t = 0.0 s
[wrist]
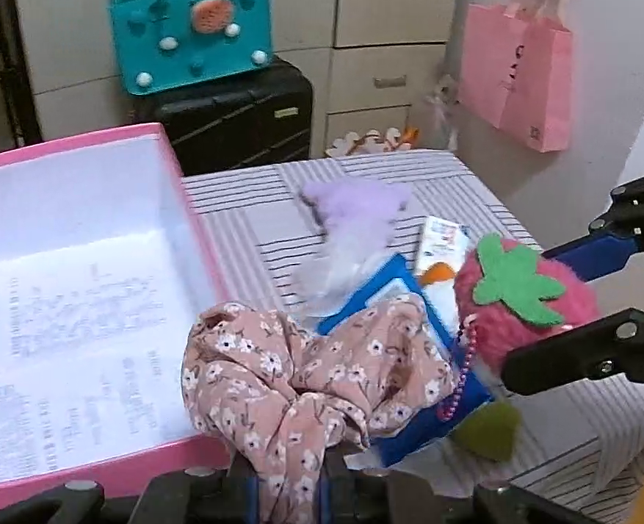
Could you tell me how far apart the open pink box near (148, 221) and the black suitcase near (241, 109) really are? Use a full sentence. A straight line from the open pink box near (148, 221) to the black suitcase near (241, 109) would be 60.8 cm long.
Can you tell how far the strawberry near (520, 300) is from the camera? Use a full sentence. Along the camera's viewing axis, the strawberry near (520, 300) is 18.7 cm out.
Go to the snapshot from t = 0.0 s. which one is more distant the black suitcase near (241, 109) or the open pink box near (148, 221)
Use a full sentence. Checking the black suitcase near (241, 109) against the open pink box near (148, 221), the farther from the camera turns out to be the black suitcase.
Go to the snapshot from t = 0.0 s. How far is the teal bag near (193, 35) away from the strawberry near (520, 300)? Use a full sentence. The estimated distance from the strawberry near (520, 300) to the teal bag near (193, 35) is 90.7 cm.
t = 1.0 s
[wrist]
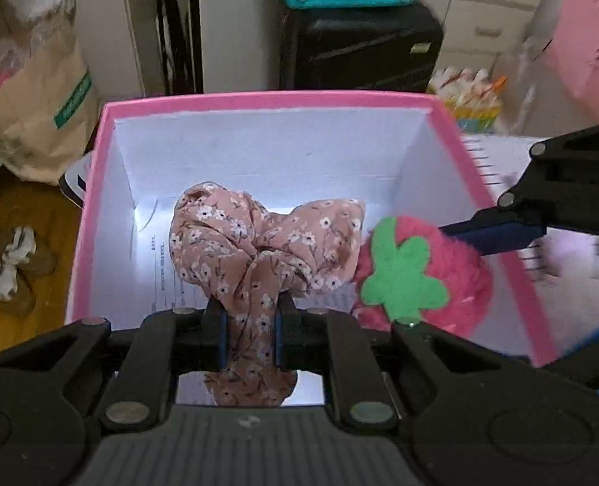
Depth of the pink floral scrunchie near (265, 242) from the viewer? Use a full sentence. The camera is separated from the pink floral scrunchie near (265, 242) by 15.7 cm.
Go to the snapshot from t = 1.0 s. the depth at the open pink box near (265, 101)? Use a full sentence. The open pink box near (265, 101) is at a depth of 22.5 cm.
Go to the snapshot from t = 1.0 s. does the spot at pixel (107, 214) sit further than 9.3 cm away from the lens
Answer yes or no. Yes
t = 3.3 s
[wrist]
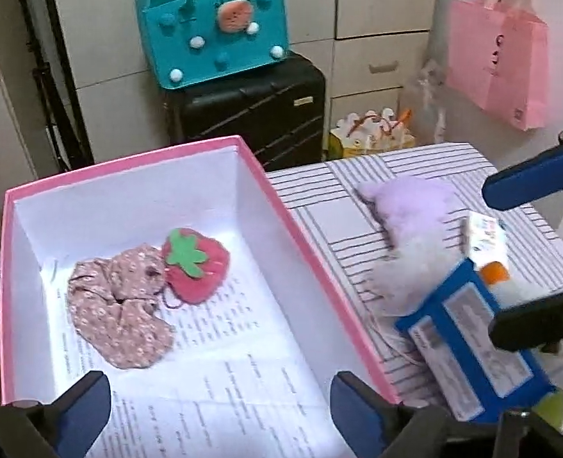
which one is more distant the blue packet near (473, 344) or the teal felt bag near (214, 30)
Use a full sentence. Between the blue packet near (473, 344) and the teal felt bag near (214, 30), the one lying at greater depth is the teal felt bag.
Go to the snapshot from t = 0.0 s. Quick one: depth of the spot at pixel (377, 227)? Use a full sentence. The spot at pixel (377, 227) has a depth from the camera of 47.3 cm.
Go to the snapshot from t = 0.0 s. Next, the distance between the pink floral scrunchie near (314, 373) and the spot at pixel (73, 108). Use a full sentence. The direct distance between the pink floral scrunchie near (314, 373) and the spot at pixel (73, 108) works out to 112.7 cm.
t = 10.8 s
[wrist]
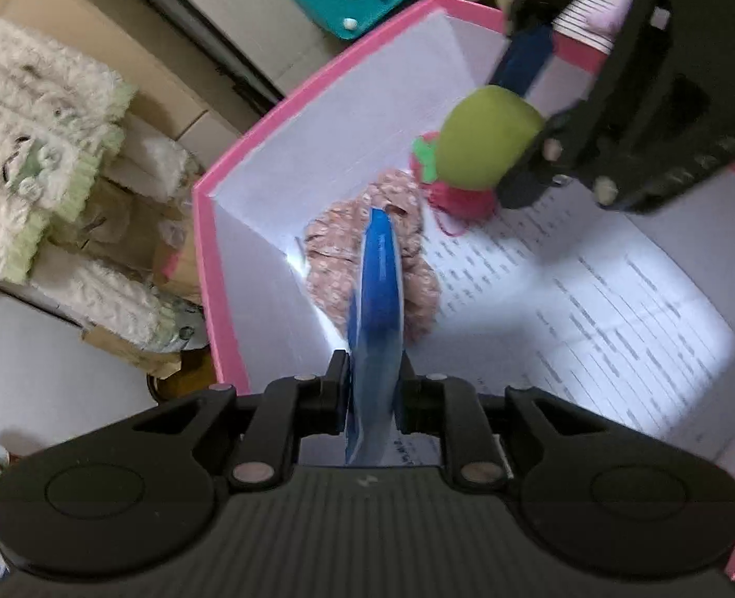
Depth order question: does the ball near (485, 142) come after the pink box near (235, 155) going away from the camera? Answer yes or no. No
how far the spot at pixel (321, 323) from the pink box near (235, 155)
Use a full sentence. The distance from the spot at pixel (321, 323) to the pink box near (235, 155) is 12.7 cm.
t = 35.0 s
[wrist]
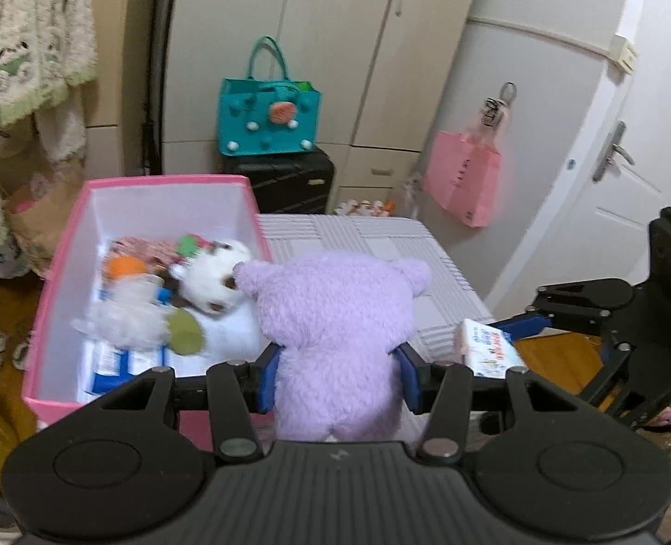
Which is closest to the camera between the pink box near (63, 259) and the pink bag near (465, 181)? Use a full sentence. Between the pink box near (63, 259) and the pink bag near (465, 181), the one more in the foreground is the pink box.
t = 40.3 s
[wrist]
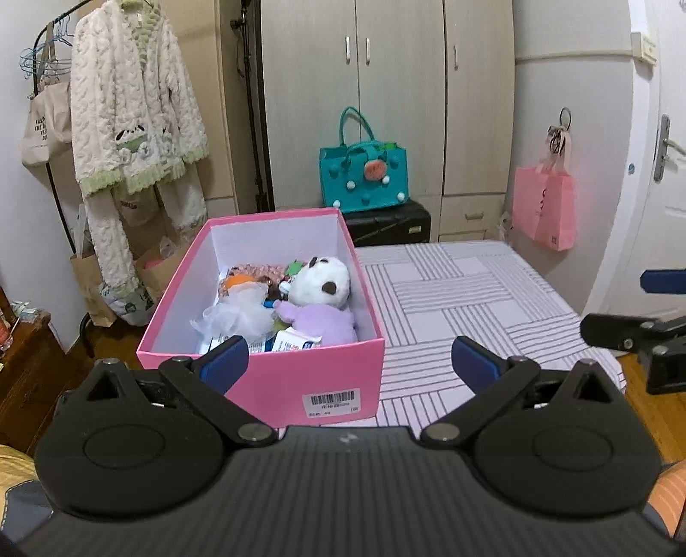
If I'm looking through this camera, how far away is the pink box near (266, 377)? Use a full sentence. Along the camera's viewing axis, the pink box near (266, 377) is 23.2 cm out.
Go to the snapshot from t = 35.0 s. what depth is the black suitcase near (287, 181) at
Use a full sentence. The black suitcase near (287, 181) sits 101.9 cm from the camera.
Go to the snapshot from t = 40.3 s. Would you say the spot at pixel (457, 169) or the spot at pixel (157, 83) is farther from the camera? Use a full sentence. Between the spot at pixel (457, 169) and the spot at pixel (157, 83), the one lying at greater depth is the spot at pixel (457, 169).
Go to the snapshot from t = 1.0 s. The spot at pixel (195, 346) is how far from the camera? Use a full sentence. Measured from the camera, the spot at pixel (195, 346) is 10.2 cm away.
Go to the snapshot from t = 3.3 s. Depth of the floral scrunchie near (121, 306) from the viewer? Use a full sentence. From the lens, the floral scrunchie near (121, 306) is about 35.2 cm away.
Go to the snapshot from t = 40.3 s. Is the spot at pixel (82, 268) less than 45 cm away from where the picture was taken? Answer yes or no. No
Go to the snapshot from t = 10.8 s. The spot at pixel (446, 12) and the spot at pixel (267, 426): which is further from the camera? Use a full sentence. Seen from the camera, of the spot at pixel (446, 12) and the spot at pixel (267, 426) the further one is the spot at pixel (446, 12).
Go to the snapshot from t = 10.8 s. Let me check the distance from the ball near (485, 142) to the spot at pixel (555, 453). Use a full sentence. The direct distance between the ball near (485, 142) and the spot at pixel (555, 453) works out to 10.8 cm.
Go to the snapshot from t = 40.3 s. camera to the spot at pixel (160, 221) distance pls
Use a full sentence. Looking through the camera, the spot at pixel (160, 221) is about 124.5 cm away.
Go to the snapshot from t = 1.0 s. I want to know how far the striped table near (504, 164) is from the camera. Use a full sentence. Along the camera's viewing axis, the striped table near (504, 164) is 38.5 cm out.
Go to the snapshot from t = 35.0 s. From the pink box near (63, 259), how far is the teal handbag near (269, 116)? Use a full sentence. The straight-line distance between the pink box near (63, 259) and the teal handbag near (269, 116) is 76.4 cm.
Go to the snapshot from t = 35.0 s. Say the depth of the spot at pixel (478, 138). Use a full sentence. The distance between the camera and the spot at pixel (478, 138) comes out to 105.5 cm.
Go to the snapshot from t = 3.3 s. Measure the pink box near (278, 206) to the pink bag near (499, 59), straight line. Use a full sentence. The direct distance between the pink box near (278, 206) and the pink bag near (499, 59) works out to 95.4 cm.
